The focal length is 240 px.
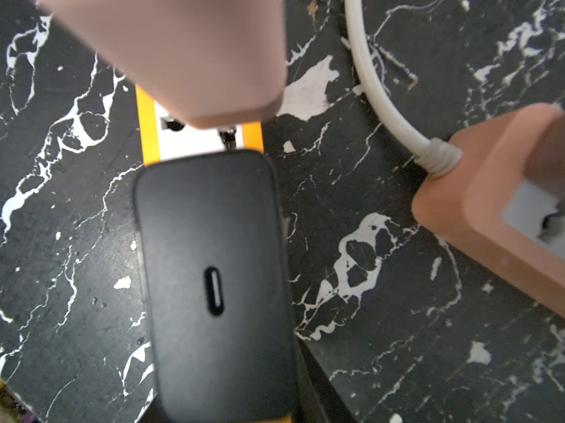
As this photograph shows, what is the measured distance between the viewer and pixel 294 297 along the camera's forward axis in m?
0.126

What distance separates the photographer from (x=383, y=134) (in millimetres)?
130

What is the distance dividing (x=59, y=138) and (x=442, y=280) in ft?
0.688

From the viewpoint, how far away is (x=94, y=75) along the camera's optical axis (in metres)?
0.116

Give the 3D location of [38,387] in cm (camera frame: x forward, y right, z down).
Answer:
(11.4, -13.3, 9.0)

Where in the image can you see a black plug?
(215, 278)

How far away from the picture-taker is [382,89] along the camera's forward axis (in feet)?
0.408

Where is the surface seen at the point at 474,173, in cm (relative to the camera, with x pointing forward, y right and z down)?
(10.3, 7.1, -1.3)

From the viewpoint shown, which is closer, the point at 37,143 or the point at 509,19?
the point at 37,143

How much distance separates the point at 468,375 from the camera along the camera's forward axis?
134 mm

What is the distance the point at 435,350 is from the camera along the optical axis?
0.435ft

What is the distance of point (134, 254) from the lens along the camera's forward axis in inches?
4.66

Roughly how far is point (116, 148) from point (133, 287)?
0.229 feet

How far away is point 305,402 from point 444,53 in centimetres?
15.5

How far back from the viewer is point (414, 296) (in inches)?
5.17
